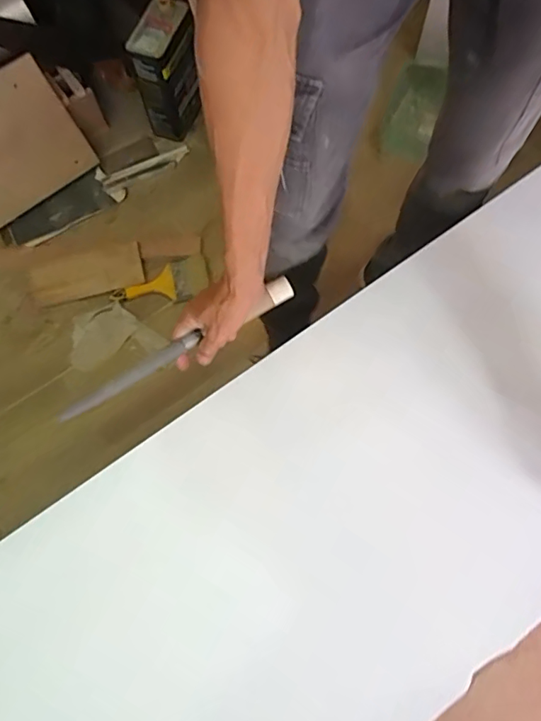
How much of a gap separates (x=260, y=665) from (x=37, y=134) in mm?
1213

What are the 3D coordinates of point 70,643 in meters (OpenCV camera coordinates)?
(-0.212, 0.300, 0.530)

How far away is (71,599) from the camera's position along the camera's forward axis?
542 mm

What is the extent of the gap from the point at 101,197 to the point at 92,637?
1.032 m

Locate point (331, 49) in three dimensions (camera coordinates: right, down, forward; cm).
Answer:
(5.8, -29.5, 47.6)

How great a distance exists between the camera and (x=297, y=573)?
546 mm

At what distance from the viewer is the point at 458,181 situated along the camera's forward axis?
0.690m

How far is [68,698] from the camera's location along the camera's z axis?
51.3 cm

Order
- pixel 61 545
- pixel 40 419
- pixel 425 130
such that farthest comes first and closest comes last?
pixel 425 130 → pixel 40 419 → pixel 61 545

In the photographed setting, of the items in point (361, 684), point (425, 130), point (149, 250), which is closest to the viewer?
point (361, 684)

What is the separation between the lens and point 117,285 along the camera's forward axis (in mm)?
1157

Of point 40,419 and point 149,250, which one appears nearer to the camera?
point 40,419

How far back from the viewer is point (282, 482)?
57.6 centimetres

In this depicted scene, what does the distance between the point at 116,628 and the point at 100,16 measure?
147.3 cm

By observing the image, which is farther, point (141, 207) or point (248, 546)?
point (141, 207)

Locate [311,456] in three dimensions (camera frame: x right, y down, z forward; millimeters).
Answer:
(47, 111, 578)

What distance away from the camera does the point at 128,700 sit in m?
0.518

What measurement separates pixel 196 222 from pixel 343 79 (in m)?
0.732

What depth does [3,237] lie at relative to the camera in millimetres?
1212

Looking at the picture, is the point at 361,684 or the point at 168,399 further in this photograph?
the point at 168,399

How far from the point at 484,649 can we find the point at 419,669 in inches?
2.77

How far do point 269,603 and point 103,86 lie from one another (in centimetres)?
131.3

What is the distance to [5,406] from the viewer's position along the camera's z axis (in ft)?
3.474
